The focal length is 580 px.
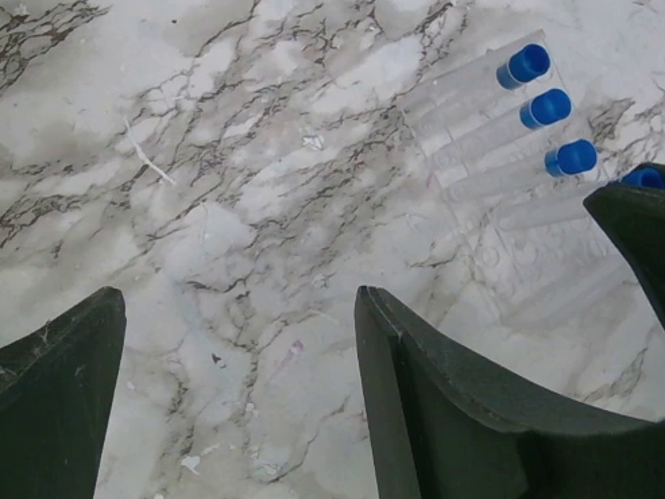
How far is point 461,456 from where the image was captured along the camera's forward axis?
7.6cm

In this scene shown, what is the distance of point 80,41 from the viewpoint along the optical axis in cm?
25.2

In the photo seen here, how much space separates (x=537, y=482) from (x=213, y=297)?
0.728ft

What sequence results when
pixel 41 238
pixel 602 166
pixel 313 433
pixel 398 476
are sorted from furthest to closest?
pixel 602 166, pixel 313 433, pixel 41 238, pixel 398 476

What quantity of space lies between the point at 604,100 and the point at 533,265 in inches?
4.49

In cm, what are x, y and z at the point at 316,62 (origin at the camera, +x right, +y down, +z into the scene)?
(-0.9, -9.5, 29.4)

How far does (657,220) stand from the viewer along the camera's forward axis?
0.670 ft

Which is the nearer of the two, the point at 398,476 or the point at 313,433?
the point at 398,476

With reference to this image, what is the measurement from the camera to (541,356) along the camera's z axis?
32.9cm

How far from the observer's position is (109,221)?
25.1cm

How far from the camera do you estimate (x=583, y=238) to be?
1.131ft

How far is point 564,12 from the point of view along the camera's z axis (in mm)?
355

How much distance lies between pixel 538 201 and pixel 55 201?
0.251 meters

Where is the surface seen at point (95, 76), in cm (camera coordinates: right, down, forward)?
(-10.8, -7.9, 25.3)

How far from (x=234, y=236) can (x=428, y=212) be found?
0.104 m

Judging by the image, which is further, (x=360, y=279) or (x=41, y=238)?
(x=360, y=279)

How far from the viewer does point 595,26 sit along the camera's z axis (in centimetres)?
36.3

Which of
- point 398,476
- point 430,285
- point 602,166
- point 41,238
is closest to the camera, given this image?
point 398,476

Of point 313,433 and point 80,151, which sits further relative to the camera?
point 313,433

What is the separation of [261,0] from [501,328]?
21.0cm

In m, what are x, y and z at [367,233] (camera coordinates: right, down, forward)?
(0.017, -0.008, 0.297)

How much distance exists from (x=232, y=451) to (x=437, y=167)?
0.558 feet

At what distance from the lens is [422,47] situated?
0.317m
